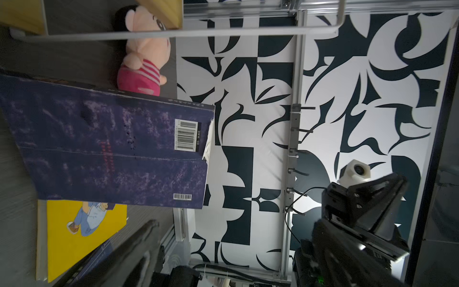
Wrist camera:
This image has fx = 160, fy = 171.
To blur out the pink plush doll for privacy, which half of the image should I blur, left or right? left
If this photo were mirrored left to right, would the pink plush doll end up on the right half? yes
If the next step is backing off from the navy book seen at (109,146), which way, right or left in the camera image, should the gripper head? right
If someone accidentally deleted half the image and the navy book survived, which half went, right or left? right
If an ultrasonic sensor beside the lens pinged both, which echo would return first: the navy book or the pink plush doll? the navy book
